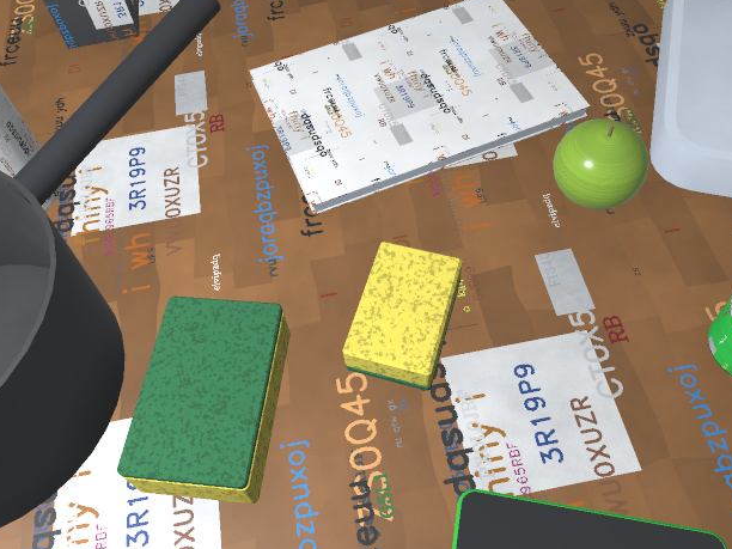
So how far away from us is the sponge at pixel (403, 316) in this picture? Answer in a sentence. Looking through the camera, the sponge at pixel (403, 316) is about 451 mm away.
Which has the larger distance to the camera, pixel (13, 455) or pixel (219, 227)? Answer in a sentence. Comparing pixel (219, 227) and pixel (13, 455), the more distant object is pixel (219, 227).
Between pixel (90, 334) and pixel (663, 78), which is nearer the lens? Answer in a sentence. Of pixel (663, 78) and pixel (90, 334), the one in front from the camera's view is pixel (90, 334).
Report the depth value at the book at pixel (413, 99). Answer in a sentence. The book at pixel (413, 99) has a depth from the camera of 569 mm.
How far from the camera would you say pixel (359, 0) is? Answer in a sentence. The picture puts pixel (359, 0) at a depth of 656 mm.
Check which of pixel (340, 107) and pixel (25, 40) is farther from the camera. Answer in a sentence. Checking pixel (340, 107) against pixel (25, 40), the farther from the camera turns out to be pixel (25, 40).
